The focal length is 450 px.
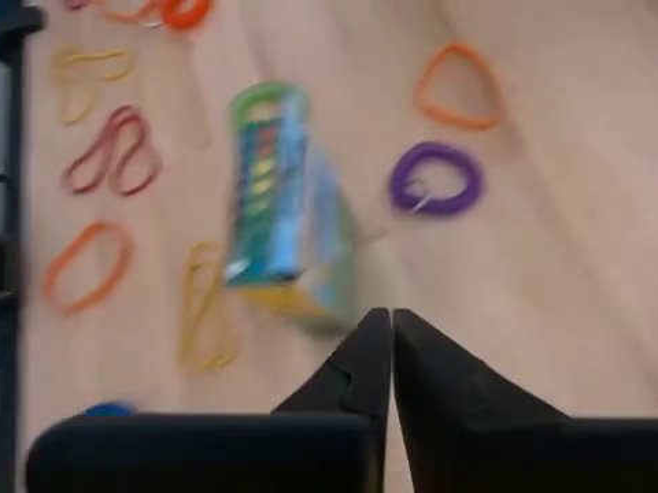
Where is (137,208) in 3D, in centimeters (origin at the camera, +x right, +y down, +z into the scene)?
(-13.0, -2.6, 31.0)

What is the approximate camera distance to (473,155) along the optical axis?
0.260m

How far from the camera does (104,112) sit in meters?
0.354

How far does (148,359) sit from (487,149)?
0.770ft

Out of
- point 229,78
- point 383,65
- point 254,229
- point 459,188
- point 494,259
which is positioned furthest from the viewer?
point 229,78

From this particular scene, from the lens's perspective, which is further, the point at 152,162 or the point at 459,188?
the point at 152,162

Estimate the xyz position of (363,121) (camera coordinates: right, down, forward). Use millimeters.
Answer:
(23, -82, 289)

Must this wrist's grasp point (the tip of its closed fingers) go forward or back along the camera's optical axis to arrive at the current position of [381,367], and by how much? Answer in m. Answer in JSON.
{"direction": "back", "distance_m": 0.035}

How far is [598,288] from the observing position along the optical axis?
0.215 meters

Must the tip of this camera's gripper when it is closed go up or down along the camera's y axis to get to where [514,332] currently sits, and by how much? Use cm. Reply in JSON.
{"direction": "down", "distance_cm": 2.4}

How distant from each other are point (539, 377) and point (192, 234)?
0.713ft

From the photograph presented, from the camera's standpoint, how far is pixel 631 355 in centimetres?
20.0

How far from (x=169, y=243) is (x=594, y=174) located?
258 millimetres

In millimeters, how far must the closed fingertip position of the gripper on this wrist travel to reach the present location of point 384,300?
134

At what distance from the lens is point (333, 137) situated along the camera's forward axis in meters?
0.290

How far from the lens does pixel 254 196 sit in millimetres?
168

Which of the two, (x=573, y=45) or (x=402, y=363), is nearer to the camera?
(x=402, y=363)

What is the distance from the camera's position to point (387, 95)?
293mm

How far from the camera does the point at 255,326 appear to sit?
255 millimetres

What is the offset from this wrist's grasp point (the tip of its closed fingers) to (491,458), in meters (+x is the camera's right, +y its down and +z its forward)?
(0.002, 0.005, -0.058)

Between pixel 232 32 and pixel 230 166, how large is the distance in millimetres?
125

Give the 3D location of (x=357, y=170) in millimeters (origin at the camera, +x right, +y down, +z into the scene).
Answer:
(18, -47, 277)

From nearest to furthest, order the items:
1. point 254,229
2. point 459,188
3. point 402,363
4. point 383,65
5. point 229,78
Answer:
1. point 402,363
2. point 254,229
3. point 459,188
4. point 383,65
5. point 229,78

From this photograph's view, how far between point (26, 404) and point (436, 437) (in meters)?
0.291

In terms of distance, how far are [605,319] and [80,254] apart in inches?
12.58

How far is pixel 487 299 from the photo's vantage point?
0.744ft

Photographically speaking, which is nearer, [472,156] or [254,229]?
[254,229]
